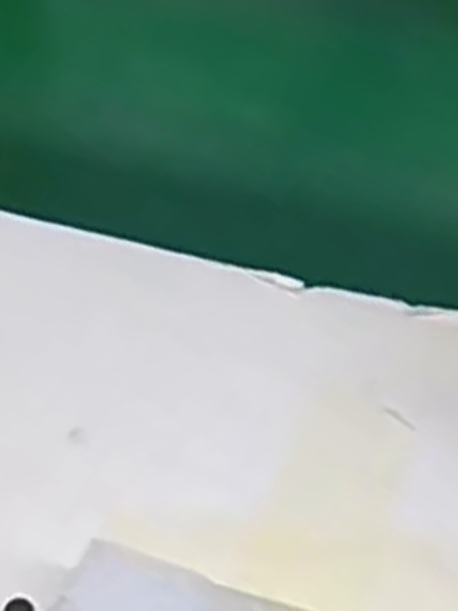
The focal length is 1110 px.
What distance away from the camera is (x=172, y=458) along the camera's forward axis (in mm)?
433

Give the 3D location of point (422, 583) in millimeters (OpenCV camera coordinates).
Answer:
(67, 98, 399)

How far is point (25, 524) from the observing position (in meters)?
0.405

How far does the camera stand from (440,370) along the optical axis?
466mm

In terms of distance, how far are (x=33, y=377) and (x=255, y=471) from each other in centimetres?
10.0

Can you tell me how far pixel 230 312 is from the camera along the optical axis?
18.80 inches

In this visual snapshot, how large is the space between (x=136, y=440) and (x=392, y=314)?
126 millimetres

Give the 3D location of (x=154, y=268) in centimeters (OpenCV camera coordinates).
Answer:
(-3.3, -1.7, 49.4)

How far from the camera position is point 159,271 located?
1.617 feet

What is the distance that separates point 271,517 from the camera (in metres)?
0.417

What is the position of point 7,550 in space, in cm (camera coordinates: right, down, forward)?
(-8.0, 8.9, 39.7)

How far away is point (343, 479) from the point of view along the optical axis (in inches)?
16.93

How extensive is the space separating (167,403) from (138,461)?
0.030 metres

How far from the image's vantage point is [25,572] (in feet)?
1.276

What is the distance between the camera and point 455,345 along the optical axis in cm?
47.3
